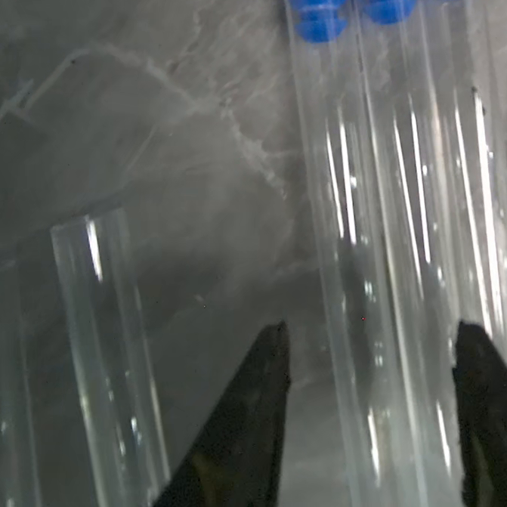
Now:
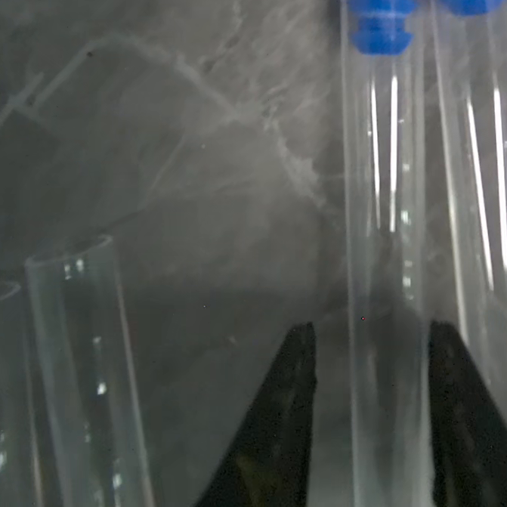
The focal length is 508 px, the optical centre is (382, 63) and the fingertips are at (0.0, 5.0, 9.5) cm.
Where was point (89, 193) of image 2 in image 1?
[73, 180]
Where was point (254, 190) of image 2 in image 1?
[214, 169]
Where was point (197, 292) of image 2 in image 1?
[167, 260]
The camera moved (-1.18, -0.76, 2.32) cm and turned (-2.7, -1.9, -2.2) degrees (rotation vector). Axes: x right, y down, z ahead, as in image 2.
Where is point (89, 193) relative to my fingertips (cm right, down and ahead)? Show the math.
Match in image 1: (73, 180)
Lens distortion: small
Corrected for the turn = (73, 180) rotated by (2.7, 1.9, 2.2) degrees = (95, 142)
Parallax in y = 142 - 193 = -51 px
Pixels from centre = 142 - 63 = 79 px
Depth = (focal length * move down - pixels from centre * move ahead) / parallax = (508 * (-0.76) - 79 * 2.32) / (-51) = (-386.08 - 183.28) / (-51) = -569.36 / (-51) = 11.2 cm
Right of the camera: about -6.4 cm
Down from the camera: about 2.7 cm
From the fingertips = (right, down, depth) - fingertips = (-6.4, 2.7, 11.2) - (0.0, 5.0, 9.5) = (-6.4, -2.3, 1.7) cm
Would closing now pinch that exact spot? no
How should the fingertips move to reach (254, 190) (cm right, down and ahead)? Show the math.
Match in image 1: (214, 169)
Lens distortion: small
Corrected for the turn = (214, 169) rotated by (2.7, 1.9, 2.2) degrees = (230, 137)
Parallax in y = 137 - 190 = -53 px
Pixels from centre = 137 - 63 = 74 px
Depth = (focal length * move down - pixels from centre * move ahead) / parallax = (508 * (-0.76) - 74 * 2.32) / (-53) = (-386.08 - 171.68) / (-53) = -557.76 / (-53) = 10.5 cm
Right of the camera = (x - centre x) * depth / focal length = (254 - 382) * 10.5 / 508 = -2.6 cm
Down from the camera = (y - centre y) * depth / focal length = (190 - 63) * 10.5 / 508 = 2.6 cm
From the fingertips = (right, down, depth) - fingertips = (-2.6, 2.6, 10.5) - (0.0, 5.0, 9.5) = (-2.6, -2.4, 1.0) cm
Would closing now pinch that exact spot? no
